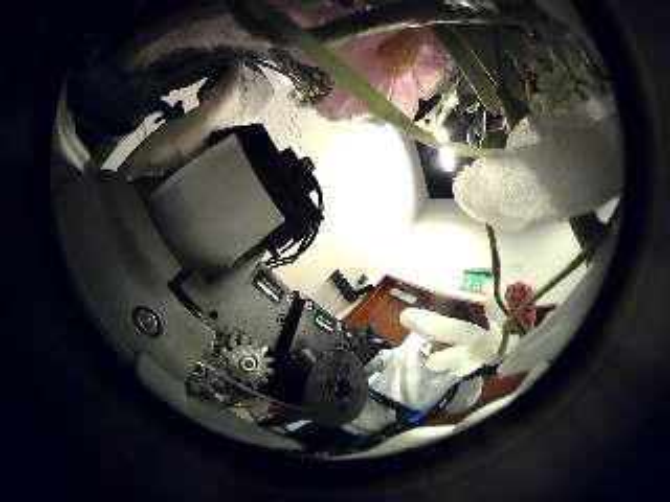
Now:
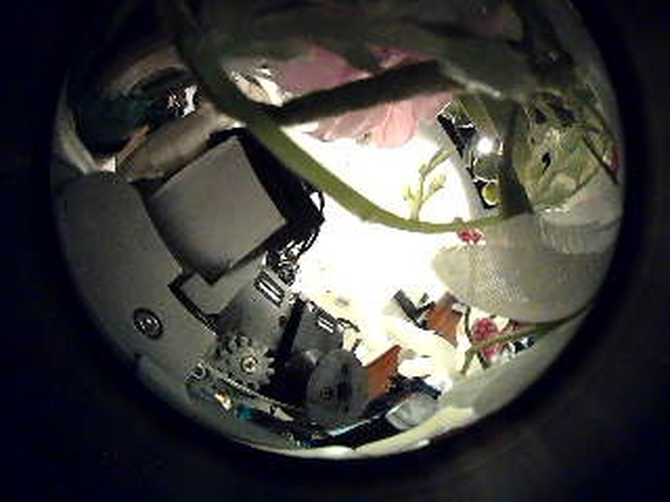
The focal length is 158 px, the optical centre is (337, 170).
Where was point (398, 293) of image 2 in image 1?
[333, 274]
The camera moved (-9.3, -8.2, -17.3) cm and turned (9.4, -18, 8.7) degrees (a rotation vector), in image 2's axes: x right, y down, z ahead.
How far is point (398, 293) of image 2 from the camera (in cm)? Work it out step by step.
Match in image 1: (333, 274)
Lens distortion: too large to triangulate
Depth by eye ~ 117.8 cm
